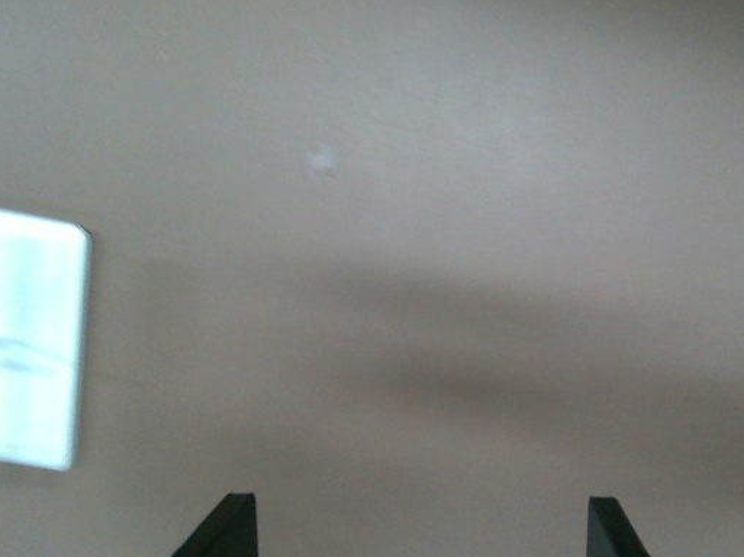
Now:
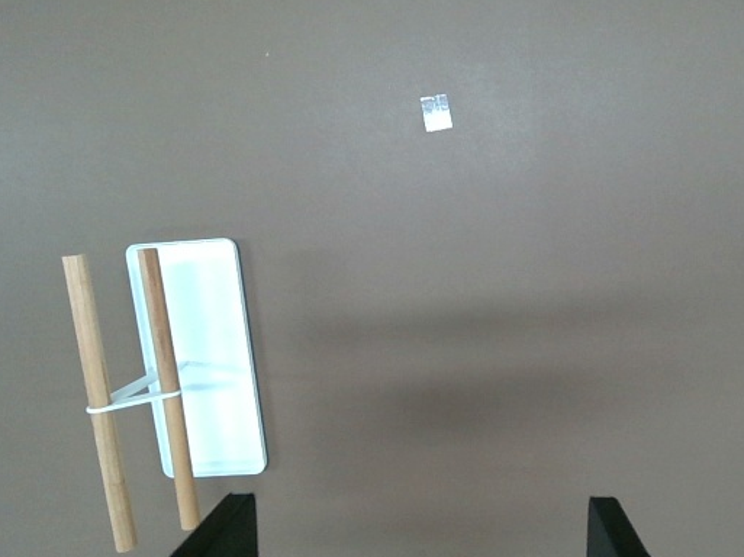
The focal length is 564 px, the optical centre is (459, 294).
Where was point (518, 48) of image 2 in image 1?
[416, 119]
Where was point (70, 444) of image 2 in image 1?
out of view
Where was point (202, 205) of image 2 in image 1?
[61, 185]
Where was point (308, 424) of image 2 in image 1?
[122, 429]
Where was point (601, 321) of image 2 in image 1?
[436, 403]
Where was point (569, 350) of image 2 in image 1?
[398, 422]
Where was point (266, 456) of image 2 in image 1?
[74, 451]
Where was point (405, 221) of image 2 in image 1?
[265, 256]
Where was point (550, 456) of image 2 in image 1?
[357, 518]
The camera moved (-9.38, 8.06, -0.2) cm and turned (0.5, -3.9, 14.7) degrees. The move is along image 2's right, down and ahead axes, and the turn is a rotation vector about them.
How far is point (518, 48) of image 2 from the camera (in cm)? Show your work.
Match in image 1: (416, 119)
Lens distortion: small
Without the rotation = (416, 119) rotated by (-0.5, 3.9, -14.7) degrees = (412, 137)
Disparity in x = 412 - 518 = -106 px
Pixels from centre = 412 - 459 = -47 px
Depth = (focal length * move right - pixels from centre * move ahead) / disparity = (564 * (-9.38) - (-47) * (-0.2)) / (-106) = (-5290.32 - 9.4) / (-106) = -5299.72 / (-106) = 50.0 cm
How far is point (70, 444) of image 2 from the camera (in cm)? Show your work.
Match in image 1: out of view, so can't triangulate
Estimated depth ~ 57.3 cm
